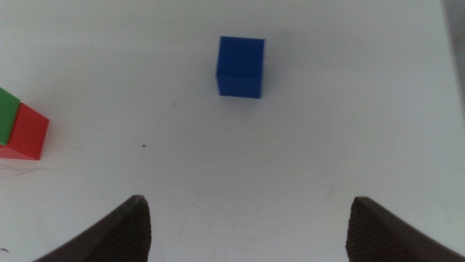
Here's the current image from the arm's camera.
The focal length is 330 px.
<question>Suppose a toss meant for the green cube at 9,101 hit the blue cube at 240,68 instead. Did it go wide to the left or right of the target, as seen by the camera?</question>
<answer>Right.</answer>
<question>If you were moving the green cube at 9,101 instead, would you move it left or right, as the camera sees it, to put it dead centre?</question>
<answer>Right.</answer>
